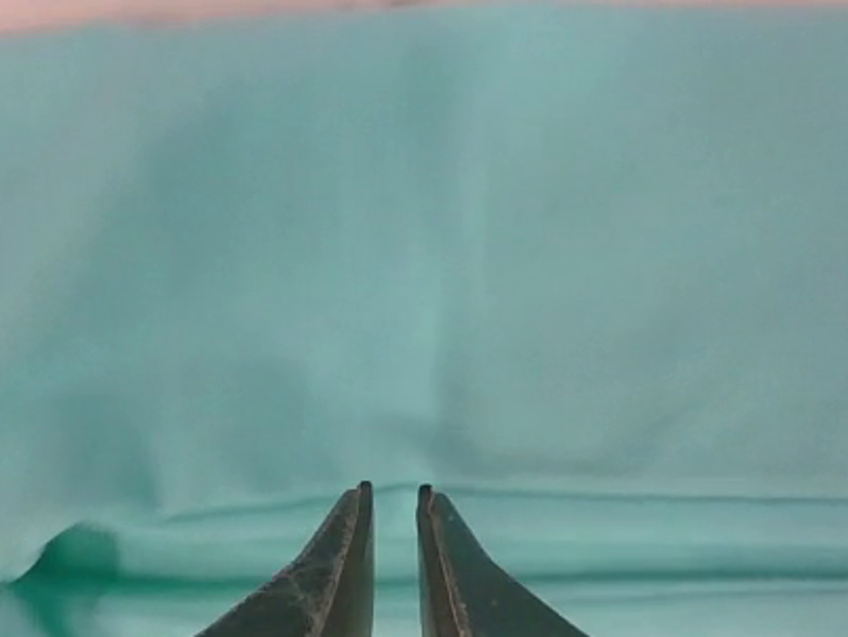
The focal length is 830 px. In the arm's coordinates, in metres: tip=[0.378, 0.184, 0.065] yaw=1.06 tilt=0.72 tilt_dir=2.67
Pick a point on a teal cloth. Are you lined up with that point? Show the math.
Teal cloth: pixel (705, 292)
Spot straight below the gripper: (401, 455)
Offset right in the picture ≈ 0.071 m
Offset up in the picture ≈ 0.040 m
Picture right, in the arm's axes = (cos(yaw), sin(yaw)) = (cos(1.06), sin(1.06)) = (0.489, 0.872)
Picture up, in the arm's axes = (-sin(yaw), cos(yaw)) = (-0.872, 0.489)
Move = offset right · picture right + offset up · picture up = 0.071 · (0.489, 0.872) + 0.040 · (-0.872, 0.489) = (0.000, 0.081) m
Goal = tip + move = (0.378, 0.184) + (0.000, 0.081) = (0.378, 0.265) m
Length of the move = √(0.000² + 0.081²) = 0.081 m
Lined up (within 0.02 m)? 0.081 ≥ 0.02, so no
